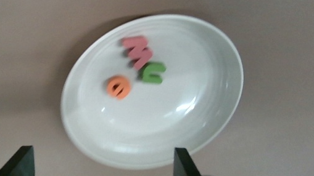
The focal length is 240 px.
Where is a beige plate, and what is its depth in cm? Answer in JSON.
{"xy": [194, 120], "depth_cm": 30.1}
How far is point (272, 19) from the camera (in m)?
0.260
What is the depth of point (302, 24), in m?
0.269
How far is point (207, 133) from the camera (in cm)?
29.9
